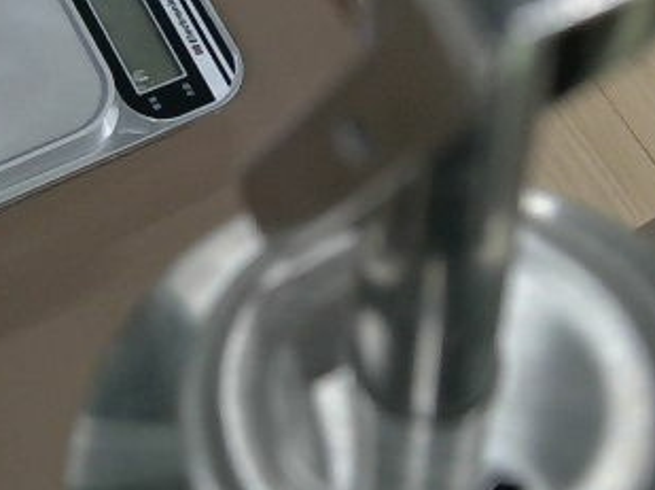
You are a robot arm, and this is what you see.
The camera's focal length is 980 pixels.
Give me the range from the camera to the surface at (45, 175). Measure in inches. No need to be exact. 14 inches or so.
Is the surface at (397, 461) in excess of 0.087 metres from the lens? yes
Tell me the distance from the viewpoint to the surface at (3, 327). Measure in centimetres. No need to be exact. I'd say 36 centimetres.
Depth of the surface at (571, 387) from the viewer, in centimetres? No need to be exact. 14 centimetres.
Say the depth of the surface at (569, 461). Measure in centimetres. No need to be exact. Close to 14 centimetres.
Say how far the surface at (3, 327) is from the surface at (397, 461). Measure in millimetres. roughly 255 millimetres
